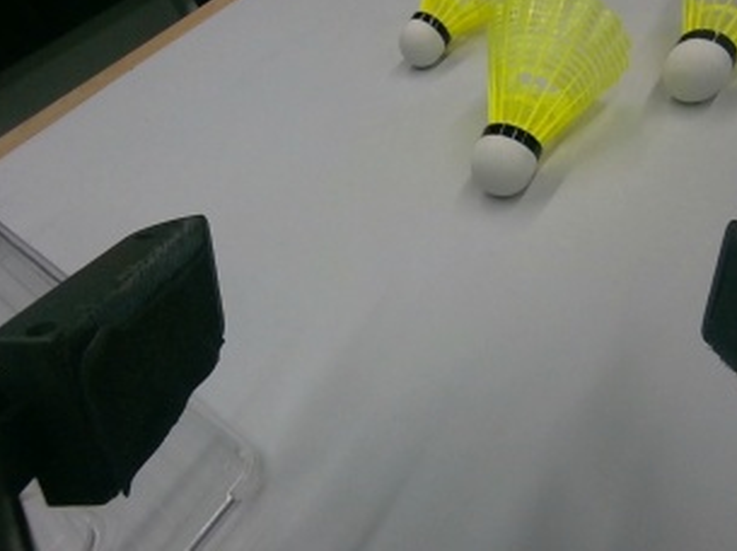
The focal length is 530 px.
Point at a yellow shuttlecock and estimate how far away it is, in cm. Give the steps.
Pixel: (559, 37)
Endpoints: (489, 50), (572, 121)
Size in the image = sqrt((572 - 489)^2 + (121 - 50)^2) = 109 px
Physical size: about 4.7 cm
Distance from the camera = focal length * physical size / size in the image = 530 * 4.7 / 109 = 22.9 cm
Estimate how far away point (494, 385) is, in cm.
17.0
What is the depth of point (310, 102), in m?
0.320
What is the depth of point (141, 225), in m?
0.275
